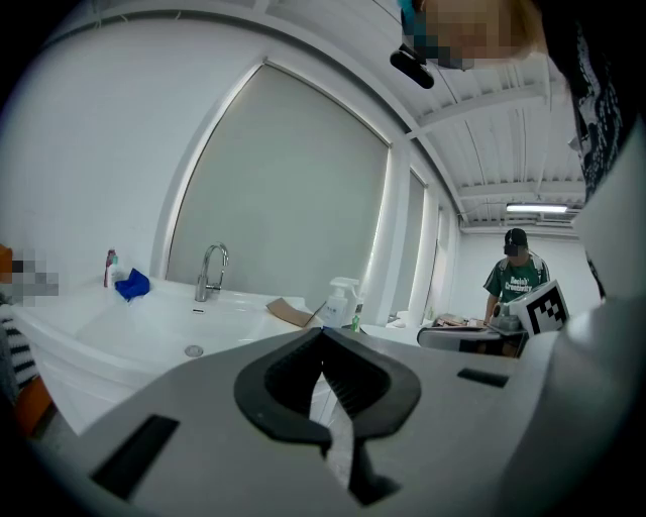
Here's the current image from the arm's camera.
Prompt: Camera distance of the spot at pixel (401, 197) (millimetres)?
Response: 1411 mm

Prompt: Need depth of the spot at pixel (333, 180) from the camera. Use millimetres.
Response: 1132 mm

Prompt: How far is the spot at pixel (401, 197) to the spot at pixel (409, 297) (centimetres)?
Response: 144.9 cm

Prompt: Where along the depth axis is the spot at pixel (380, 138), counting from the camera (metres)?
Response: 1.436 m

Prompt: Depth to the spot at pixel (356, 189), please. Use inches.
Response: 50.3 in

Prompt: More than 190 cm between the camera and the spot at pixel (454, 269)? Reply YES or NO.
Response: YES

